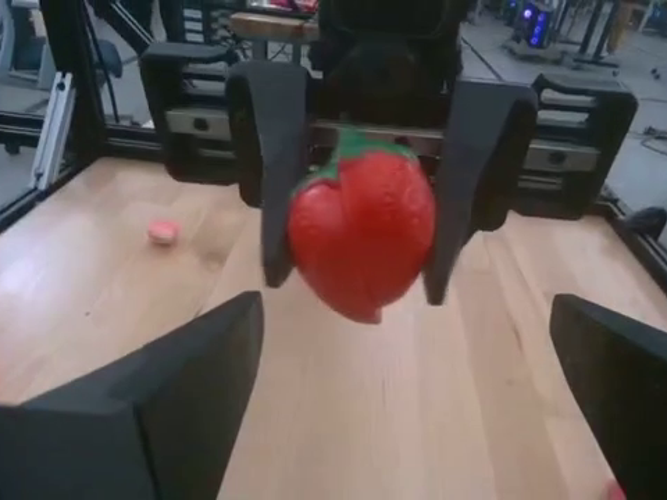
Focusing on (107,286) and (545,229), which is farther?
(545,229)

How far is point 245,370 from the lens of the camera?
0.326 feet

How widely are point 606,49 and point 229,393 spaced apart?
581.3 cm

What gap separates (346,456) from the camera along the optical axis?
30.7 cm

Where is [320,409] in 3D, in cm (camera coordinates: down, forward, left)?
(11.8, 33.7, 0.9)

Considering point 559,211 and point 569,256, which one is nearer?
point 559,211

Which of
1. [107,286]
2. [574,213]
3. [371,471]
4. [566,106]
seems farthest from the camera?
[107,286]

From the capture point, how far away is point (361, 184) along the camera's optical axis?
11.4 centimetres

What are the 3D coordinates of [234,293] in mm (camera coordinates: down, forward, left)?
(41, 433, 93)

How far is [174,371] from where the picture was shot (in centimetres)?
7.0

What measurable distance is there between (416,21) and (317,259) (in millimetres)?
110

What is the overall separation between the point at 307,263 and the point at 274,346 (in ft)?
0.90

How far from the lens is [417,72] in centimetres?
17.8

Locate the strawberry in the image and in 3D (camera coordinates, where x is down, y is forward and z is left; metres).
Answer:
(360, 238), at (-0.003, 0.116, -0.007)

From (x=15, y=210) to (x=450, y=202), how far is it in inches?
20.93

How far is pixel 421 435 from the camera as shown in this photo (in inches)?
12.75

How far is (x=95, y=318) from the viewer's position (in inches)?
15.48

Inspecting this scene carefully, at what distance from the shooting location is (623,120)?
16.2 centimetres
